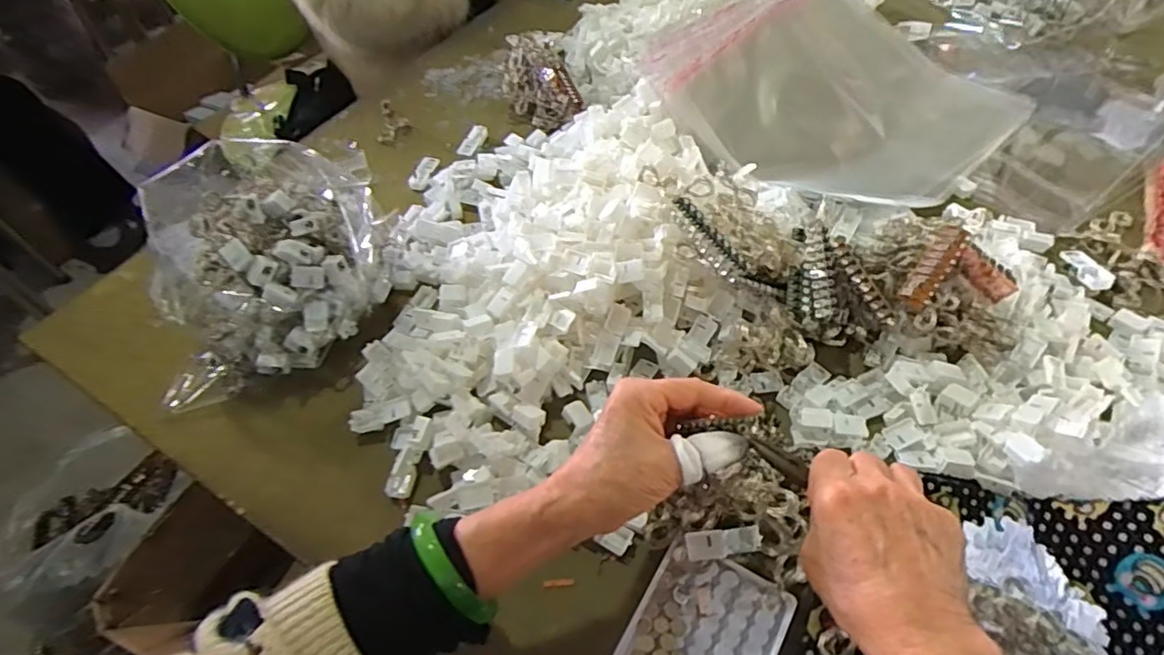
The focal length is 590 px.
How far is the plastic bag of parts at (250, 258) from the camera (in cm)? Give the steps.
Edge pixels: (223, 138), (223, 400)
True size ≈ 25.3 cm
Size in pixels = 400 − 138 = 262 px
Distance from the camera = focal length × true size ÷ size in pixels = 590 × 25.3 ÷ 262 = 57.0 cm
